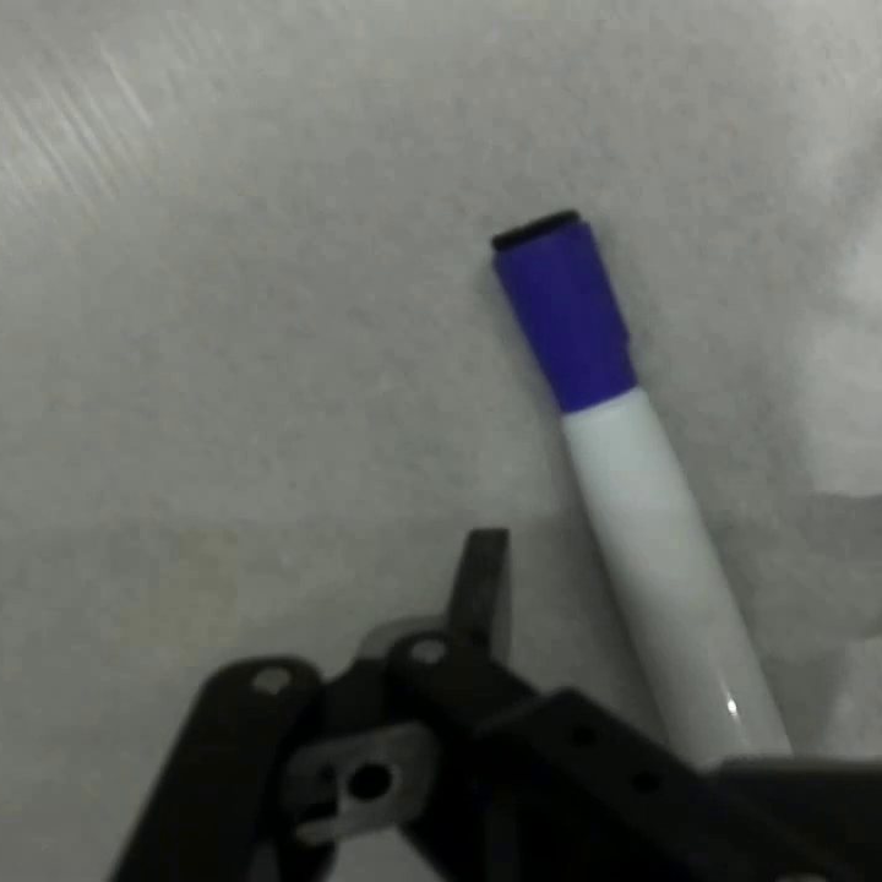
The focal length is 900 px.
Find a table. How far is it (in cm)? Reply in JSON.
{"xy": [156, 404], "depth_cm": 17.0}
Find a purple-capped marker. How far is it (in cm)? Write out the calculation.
Location: (663, 545)
Edges: (586, 514), (685, 477)
Size in pixels = sqrt((685 - 586)**2 + (514 - 477)**2) = 106 px
Actual size ~ 1.9 cm
Distance from the camera = focal length * actual size / size in pixels = 900 * 1.9 / 106 = 16.1 cm
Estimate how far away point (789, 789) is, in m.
0.093
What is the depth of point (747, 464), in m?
0.172
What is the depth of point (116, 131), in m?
0.160
